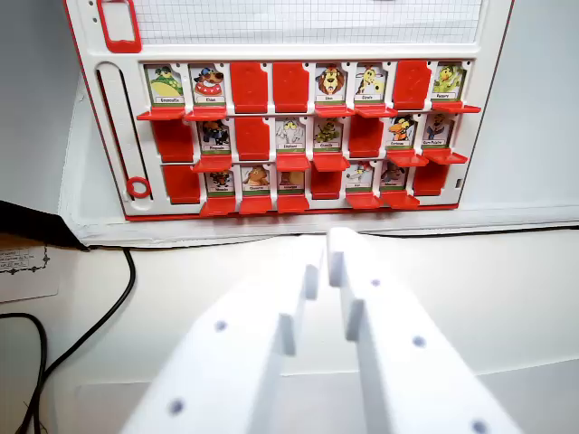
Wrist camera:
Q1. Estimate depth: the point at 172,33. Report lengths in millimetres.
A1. Maybe 222 mm.

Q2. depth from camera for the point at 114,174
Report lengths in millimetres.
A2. Around 263 mm.

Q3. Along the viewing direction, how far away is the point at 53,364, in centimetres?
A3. The camera is 25.8 cm from the point at 53,364.

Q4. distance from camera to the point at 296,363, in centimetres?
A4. Close to 27.8 cm.

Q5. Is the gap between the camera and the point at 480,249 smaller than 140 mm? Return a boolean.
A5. false

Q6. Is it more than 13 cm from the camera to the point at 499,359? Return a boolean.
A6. true

